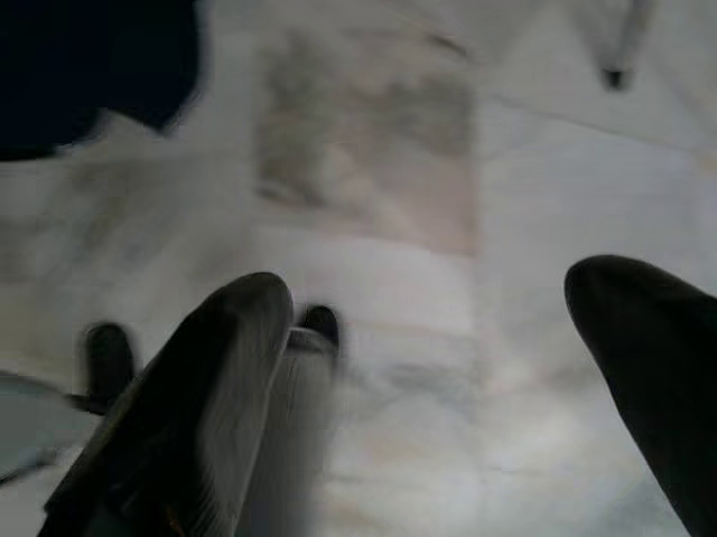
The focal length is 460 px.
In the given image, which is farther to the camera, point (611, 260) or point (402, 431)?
point (402, 431)

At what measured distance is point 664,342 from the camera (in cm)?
7.1

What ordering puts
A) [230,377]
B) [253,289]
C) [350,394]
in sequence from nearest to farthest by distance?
[230,377]
[253,289]
[350,394]

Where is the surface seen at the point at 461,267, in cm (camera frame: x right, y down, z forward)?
(14.0, 0.6, 61.0)

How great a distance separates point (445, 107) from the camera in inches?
24.34

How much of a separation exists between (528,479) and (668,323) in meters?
0.64

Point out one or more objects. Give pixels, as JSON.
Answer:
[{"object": "floor", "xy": [370, 135]}]

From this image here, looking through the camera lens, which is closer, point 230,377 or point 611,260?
point 230,377

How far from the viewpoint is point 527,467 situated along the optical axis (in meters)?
0.61

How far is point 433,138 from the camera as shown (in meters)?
0.61

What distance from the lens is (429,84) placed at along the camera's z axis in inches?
24.45

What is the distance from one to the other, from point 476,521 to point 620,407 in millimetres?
630

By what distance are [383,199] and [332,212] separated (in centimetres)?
7.1

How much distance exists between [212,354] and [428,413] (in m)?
0.59

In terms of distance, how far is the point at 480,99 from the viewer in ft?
2.06

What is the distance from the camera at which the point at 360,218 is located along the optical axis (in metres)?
0.60

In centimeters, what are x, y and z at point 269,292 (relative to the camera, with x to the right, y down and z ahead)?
(-1.8, 0.6, 9.1)

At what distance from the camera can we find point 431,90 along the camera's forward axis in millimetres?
620
